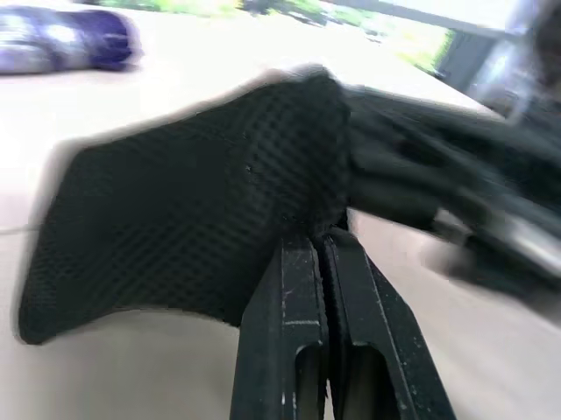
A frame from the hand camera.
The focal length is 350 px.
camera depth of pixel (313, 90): 9 cm
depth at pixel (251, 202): 10 cm
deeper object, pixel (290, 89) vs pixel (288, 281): Pixel (290, 89)
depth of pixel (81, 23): 28 cm
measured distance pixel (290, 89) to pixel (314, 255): 4 cm
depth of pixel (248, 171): 10 cm
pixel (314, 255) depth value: 8 cm
